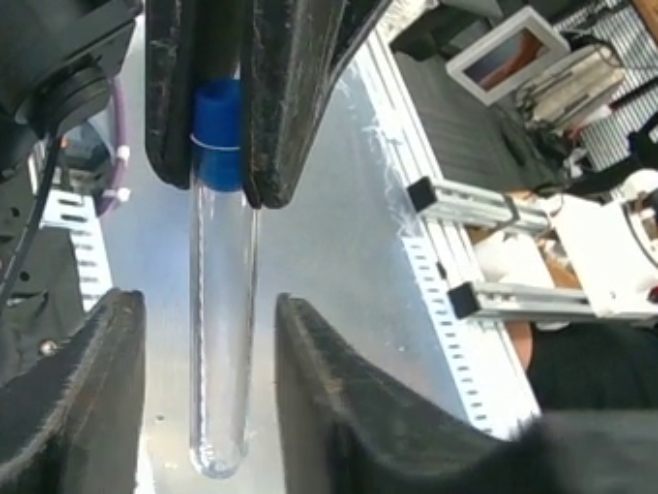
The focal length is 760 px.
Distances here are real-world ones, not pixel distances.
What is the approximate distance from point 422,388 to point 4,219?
0.375 metres

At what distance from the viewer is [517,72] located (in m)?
3.533

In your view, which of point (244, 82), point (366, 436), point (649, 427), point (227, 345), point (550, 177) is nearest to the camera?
point (649, 427)

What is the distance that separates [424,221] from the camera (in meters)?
0.779

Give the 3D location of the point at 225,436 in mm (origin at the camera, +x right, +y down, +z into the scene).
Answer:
(-21, 39, 157)

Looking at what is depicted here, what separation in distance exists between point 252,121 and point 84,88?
24.3 centimetres

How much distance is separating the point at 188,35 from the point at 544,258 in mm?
868

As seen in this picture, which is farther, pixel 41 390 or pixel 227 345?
pixel 227 345

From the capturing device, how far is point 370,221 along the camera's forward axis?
705mm

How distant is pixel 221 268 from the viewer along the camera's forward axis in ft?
0.444

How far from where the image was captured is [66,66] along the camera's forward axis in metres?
0.318

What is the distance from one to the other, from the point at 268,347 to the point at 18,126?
0.235 m

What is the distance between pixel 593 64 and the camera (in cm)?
377.9

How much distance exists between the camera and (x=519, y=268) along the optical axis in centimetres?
86.5

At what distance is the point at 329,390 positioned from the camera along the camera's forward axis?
95 millimetres

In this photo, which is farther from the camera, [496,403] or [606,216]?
[606,216]

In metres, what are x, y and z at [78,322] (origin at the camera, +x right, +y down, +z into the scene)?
(-0.142, 0.043, 0.420)

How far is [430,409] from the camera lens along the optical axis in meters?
0.092

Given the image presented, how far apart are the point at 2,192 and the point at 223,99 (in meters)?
0.339

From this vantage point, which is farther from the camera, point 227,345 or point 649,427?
point 227,345

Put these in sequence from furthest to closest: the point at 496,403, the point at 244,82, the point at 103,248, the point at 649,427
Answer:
1. the point at 496,403
2. the point at 103,248
3. the point at 244,82
4. the point at 649,427

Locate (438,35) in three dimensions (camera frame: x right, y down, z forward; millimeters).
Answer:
(413, -812, 2967)

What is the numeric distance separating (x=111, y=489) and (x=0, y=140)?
1.076 ft
